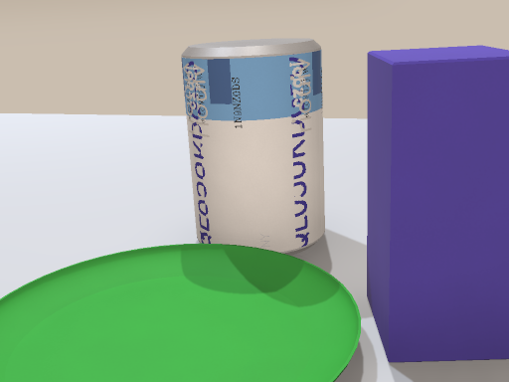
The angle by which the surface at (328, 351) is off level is 21 deg.
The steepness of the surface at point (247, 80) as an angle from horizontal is 90 deg.
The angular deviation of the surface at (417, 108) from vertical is 0 deg.
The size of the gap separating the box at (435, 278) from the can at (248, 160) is 6 cm.
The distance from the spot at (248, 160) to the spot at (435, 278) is 12 cm.
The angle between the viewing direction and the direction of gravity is 73 deg.
